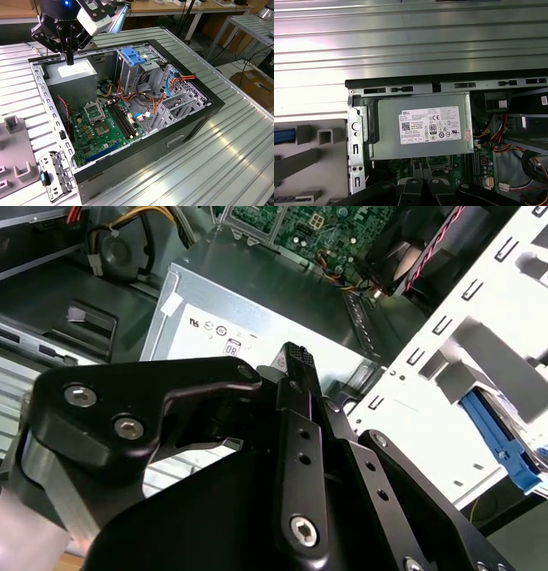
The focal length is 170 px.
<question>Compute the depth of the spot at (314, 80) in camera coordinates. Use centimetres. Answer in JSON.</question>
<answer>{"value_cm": 37.5}</answer>
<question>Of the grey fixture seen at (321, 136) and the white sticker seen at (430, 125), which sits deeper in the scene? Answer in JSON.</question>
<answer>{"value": "grey fixture"}</answer>
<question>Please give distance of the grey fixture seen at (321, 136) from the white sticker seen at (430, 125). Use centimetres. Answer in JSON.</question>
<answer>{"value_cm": 23.3}</answer>
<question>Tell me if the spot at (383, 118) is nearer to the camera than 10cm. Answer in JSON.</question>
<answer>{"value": false}</answer>
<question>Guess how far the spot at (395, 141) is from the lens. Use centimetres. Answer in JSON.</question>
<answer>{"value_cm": 21.4}</answer>
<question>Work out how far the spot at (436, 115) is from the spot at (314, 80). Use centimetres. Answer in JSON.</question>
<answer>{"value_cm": 30.3}</answer>
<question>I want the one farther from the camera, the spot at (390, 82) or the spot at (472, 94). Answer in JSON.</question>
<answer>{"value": "spot at (472, 94)"}</answer>
